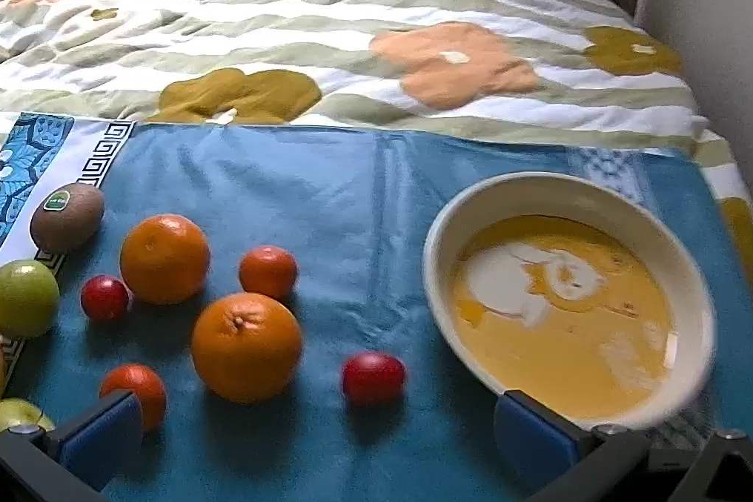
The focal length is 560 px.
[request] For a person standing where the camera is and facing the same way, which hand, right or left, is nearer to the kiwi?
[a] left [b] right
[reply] a
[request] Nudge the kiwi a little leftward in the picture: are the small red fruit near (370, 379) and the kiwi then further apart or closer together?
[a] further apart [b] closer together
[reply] a
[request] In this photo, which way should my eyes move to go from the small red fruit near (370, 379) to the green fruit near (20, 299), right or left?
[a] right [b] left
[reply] b
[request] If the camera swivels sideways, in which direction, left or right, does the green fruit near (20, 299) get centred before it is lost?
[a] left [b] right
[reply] a
